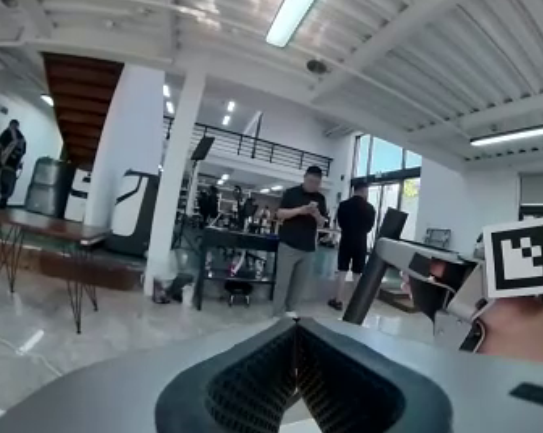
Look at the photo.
Q1. camera distance: the spot at (x=252, y=49) less than the spot at (x=285, y=167)? Reply YES or NO.
A1. YES

Q2. As seen in the photo, which lies farther from the camera: the spot at (x=191, y=286) or the spot at (x=269, y=8)? Answer in a sentence.
A2. The spot at (x=191, y=286) is the more distant one.

Q3. Work out whether the spot at (x=364, y=107) or the spot at (x=189, y=28) is the more distant one. Answer in a sentence.
A3. The spot at (x=364, y=107) is deeper.

Q4. what is distance between the spot at (x=364, y=107) and the spot at (x=411, y=209)
Give it in metres. Answer in a sentence.
A4. My estimate is 3.10 m.

Q5. Roughly how far is the spot at (x=252, y=49) from the spot at (x=269, y=8) in the actual scene? Give it in metres. Tell me briefly.
A5. 0.69 m

Q6. If I drew a straight line from the spot at (x=191, y=286) to the spot at (x=285, y=167), how long would it be? Give it in metres. Tell me briefly.
A6. Around 4.00 m.

Q7. Find the distance between the spot at (x=411, y=209) and the camera. Give it in metres. Tell me briefly.
A7. Depth: 5.19 m.

